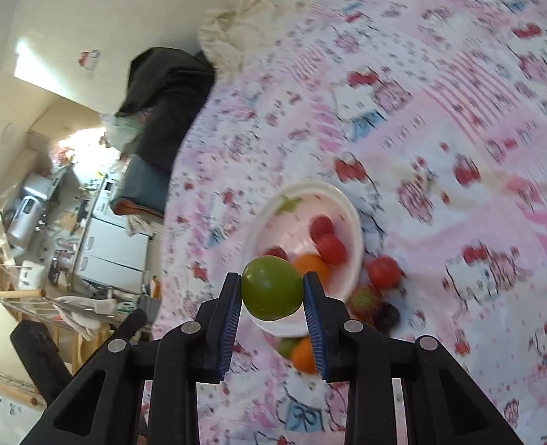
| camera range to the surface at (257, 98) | 0.550 metres |
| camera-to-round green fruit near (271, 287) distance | 0.118 metres |
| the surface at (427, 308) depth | 0.181 metres |
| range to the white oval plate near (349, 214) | 0.271 metres |
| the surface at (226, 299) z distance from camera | 0.095 metres |
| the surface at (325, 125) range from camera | 0.346 metres |
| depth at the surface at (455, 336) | 0.147 metres |
